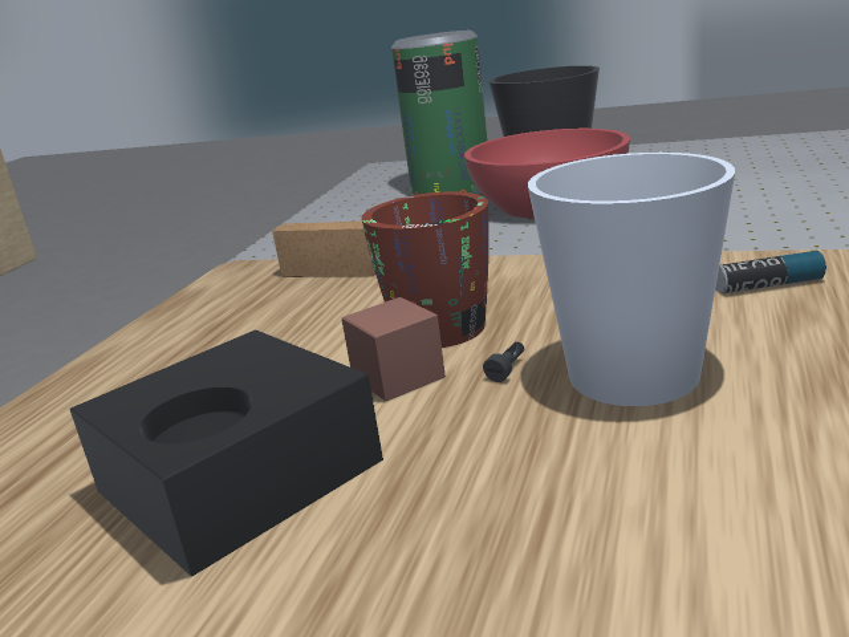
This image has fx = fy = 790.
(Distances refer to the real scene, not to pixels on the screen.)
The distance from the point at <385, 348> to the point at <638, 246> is 11 cm.
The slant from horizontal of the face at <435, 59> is 90 deg.
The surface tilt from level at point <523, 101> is 80 deg.
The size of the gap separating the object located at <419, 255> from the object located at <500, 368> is 3 cm.
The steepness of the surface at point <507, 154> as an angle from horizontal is 73 deg.
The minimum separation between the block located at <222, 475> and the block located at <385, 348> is 3 cm.
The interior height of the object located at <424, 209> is 6 cm.
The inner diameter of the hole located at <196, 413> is 4 cm.
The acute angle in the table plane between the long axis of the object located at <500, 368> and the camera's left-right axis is 58 deg.
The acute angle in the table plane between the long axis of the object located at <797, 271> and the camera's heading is 88 deg.
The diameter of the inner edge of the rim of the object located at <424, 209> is 5 cm.
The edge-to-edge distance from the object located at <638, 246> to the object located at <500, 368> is 2 cm.
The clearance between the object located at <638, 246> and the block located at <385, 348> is 5 cm.
